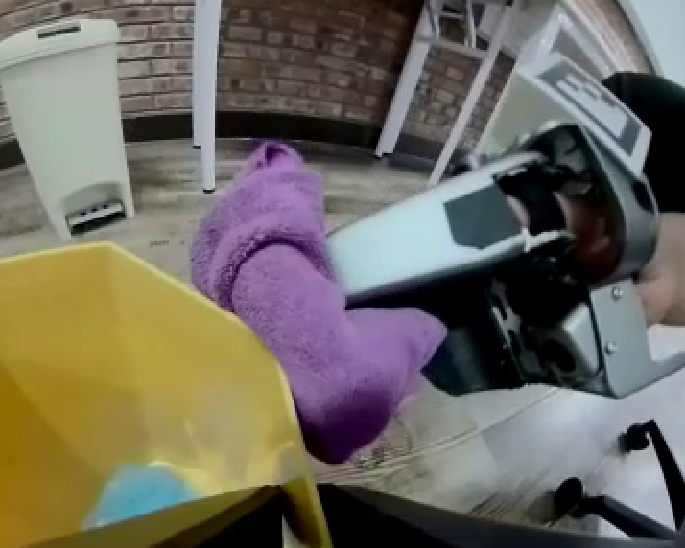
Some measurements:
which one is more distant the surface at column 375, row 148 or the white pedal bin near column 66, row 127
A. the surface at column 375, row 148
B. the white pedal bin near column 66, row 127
A.

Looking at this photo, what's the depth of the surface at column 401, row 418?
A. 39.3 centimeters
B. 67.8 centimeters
A.

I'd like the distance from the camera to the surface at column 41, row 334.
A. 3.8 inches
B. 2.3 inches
A.

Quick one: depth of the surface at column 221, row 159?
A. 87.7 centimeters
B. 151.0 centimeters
A.

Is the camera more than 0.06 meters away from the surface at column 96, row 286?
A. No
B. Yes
B.

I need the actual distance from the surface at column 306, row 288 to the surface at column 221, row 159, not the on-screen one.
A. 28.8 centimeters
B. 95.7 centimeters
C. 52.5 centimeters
B.

